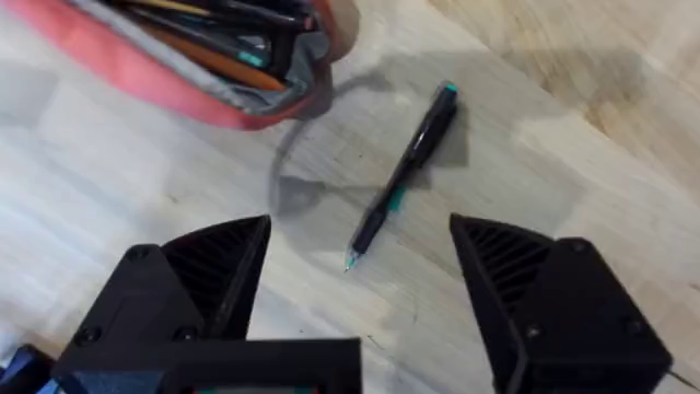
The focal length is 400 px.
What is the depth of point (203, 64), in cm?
23.7
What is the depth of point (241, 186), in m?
0.289
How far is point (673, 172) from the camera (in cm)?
25.4
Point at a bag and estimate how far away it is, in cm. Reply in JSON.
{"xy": [98, 36], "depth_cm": 19.0}
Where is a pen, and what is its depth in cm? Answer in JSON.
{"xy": [441, 114], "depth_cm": 25.3}
